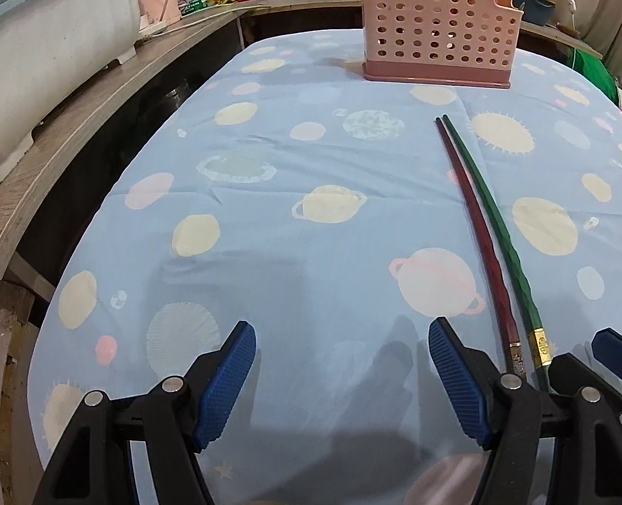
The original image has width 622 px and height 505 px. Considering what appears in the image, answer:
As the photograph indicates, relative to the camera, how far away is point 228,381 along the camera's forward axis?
91mm

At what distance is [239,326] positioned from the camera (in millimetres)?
115

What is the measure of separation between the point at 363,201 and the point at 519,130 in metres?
0.182

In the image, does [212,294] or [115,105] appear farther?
[115,105]

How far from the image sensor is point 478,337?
12.5cm

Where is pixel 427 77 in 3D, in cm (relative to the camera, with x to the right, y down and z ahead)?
(12.7, -19.7, 27.7)

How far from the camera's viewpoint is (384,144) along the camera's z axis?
0.711 feet

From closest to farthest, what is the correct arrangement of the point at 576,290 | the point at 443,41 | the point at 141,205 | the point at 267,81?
the point at 576,290 → the point at 141,205 → the point at 443,41 → the point at 267,81

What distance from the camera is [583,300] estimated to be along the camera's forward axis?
0.120m

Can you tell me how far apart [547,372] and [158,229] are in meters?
0.252

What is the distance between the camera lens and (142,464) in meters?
0.107

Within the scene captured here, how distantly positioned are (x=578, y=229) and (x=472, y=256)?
0.316ft

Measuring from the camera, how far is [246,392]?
0.128 metres

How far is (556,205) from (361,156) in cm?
15.3

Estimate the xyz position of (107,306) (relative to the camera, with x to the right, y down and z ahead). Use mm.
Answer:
(-136, 37, 164)

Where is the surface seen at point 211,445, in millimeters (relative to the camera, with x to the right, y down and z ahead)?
(-48, 89, 114)

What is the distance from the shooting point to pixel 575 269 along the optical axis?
13.2 cm

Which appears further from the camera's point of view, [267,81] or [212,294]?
[267,81]

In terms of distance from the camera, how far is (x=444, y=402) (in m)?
0.111

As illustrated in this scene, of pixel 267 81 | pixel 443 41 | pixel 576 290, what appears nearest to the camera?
pixel 576 290

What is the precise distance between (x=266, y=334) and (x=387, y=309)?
61mm

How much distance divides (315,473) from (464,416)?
70mm

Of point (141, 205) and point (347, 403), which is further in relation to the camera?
point (141, 205)
